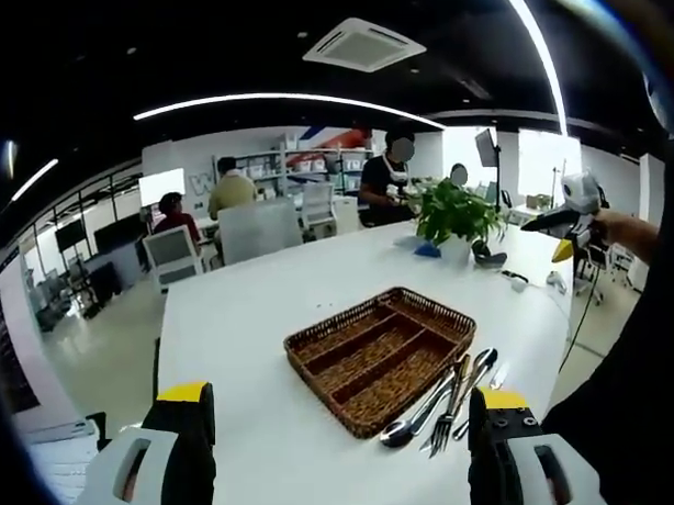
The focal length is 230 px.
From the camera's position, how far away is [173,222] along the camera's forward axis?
1.673 meters

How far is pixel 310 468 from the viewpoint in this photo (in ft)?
0.724

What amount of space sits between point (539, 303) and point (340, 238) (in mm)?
1007

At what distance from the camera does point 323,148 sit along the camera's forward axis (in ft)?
15.298

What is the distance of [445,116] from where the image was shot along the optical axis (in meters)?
4.550

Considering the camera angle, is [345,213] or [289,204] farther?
[345,213]

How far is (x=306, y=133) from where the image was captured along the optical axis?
4.522 meters

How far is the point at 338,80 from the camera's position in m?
3.005

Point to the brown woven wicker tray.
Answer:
(378, 355)

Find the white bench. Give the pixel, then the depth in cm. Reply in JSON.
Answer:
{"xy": [255, 321], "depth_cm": 58.2}

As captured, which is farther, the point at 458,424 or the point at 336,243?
the point at 336,243

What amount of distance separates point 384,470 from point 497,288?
2.216 feet

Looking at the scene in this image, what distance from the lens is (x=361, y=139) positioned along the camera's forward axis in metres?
5.122

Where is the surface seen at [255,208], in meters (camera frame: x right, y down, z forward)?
(-0.443, -0.247, 1.194)

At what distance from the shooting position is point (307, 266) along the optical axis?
0.929 metres

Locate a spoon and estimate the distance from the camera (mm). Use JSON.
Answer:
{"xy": [403, 430], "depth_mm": 257}

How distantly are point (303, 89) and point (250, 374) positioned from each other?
4.056 meters

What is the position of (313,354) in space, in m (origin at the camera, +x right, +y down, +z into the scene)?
(-0.050, 0.210, 0.449)

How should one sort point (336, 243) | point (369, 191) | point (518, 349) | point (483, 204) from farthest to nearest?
point (369, 191) → point (336, 243) → point (483, 204) → point (518, 349)

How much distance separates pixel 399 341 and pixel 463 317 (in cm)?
16.2
